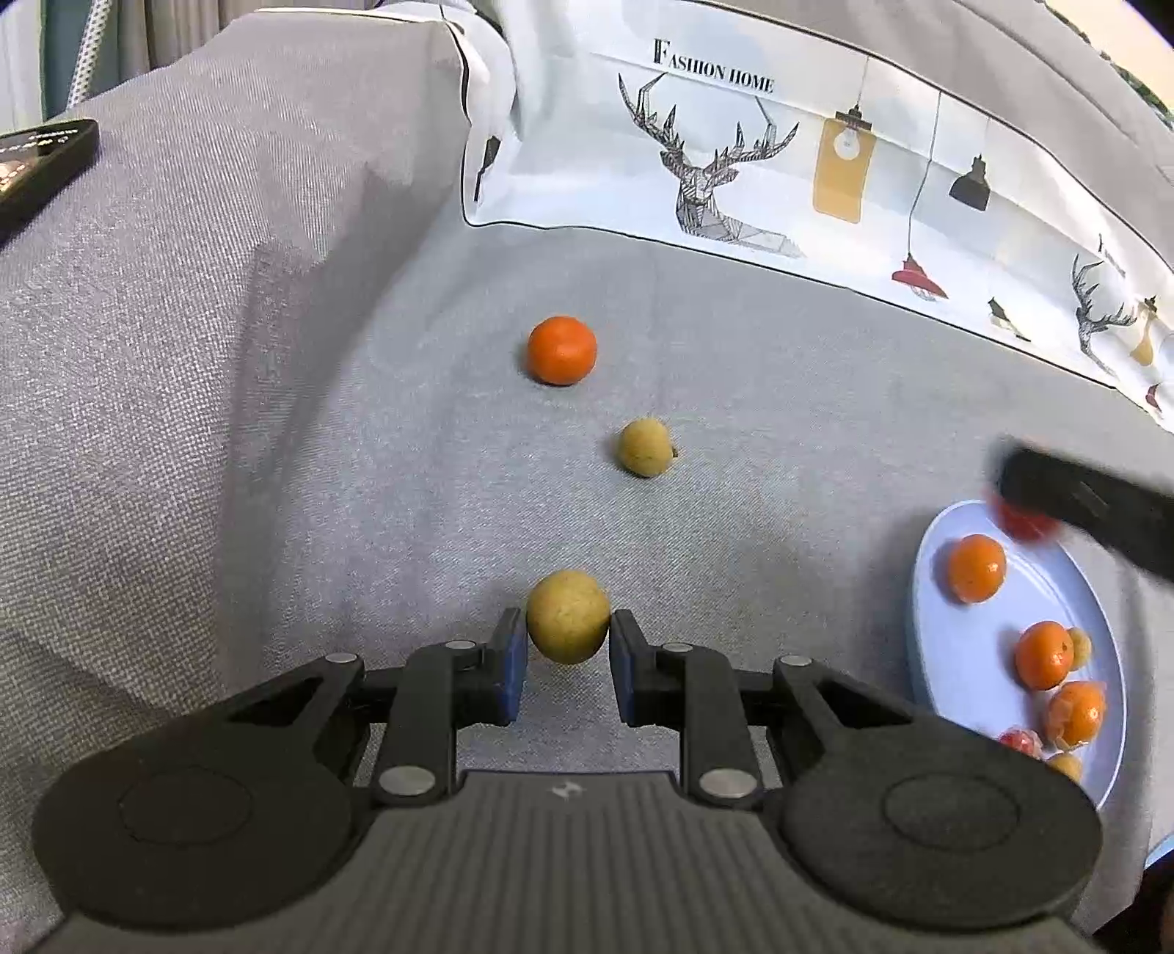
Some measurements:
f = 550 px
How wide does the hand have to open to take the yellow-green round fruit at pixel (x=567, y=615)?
~2.3 cm
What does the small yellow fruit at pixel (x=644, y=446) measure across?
~2.8 cm
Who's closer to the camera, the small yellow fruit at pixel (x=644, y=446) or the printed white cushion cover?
the small yellow fruit
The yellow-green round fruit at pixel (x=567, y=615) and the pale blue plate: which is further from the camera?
the pale blue plate
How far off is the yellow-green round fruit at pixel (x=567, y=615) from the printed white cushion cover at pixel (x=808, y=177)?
~53.9 cm
